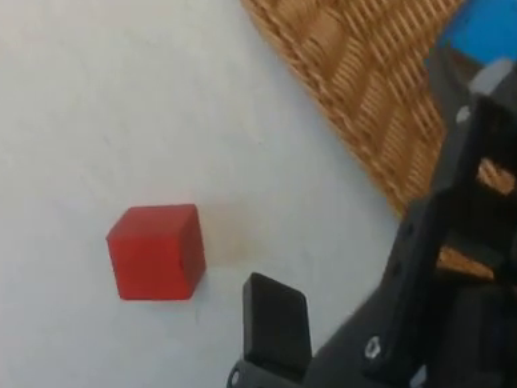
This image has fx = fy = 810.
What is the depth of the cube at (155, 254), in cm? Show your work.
Actual size ≈ 6.4 cm
Endpoints: (153, 207), (158, 299)
Apparent size = √((158 − 153)² + (299 − 207)²) = 92 px
Distance = focal length × actual size ÷ apparent size = 810 × 6.4 ÷ 92 = 56.3 cm
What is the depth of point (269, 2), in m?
0.419
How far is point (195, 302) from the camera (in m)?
0.593
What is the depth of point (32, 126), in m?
0.546
